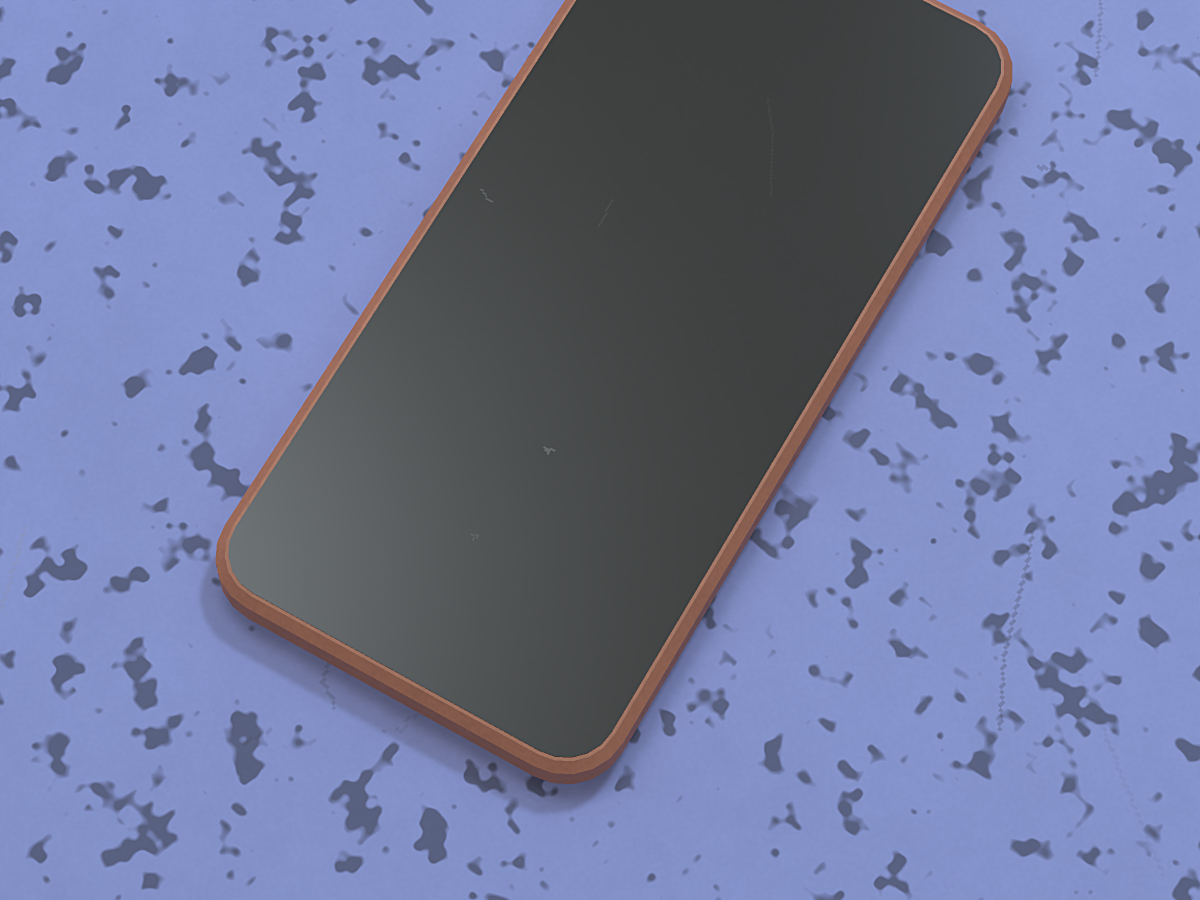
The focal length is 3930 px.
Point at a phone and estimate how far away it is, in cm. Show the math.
Position in the image: (608, 357)
Endpoints: (429, 210), (809, 436)
Size in the image = √((809 − 429)² + (436 − 210)²) = 442 px
Physical size ≈ 6.9 cm
Distance = focal length × physical size / size in the image = 3930 × 6.9 / 442 = 61.4 cm
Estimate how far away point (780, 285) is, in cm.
60.3
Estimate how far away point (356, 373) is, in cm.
59.6
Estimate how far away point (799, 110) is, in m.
0.614
